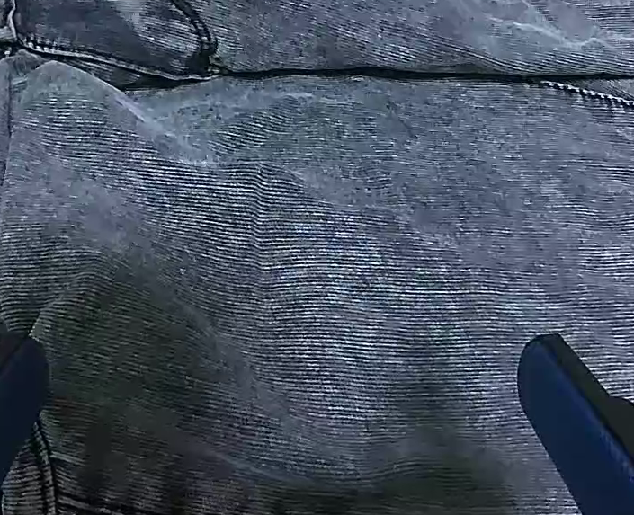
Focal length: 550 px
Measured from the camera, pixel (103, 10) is 18.8cm away.
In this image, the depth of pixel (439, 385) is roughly 15.3cm.
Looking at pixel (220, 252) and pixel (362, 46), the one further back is pixel (362, 46).
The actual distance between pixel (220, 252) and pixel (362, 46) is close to 9.5cm.
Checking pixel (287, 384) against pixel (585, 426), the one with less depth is pixel (585, 426).
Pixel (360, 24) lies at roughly 19.2cm from the camera.
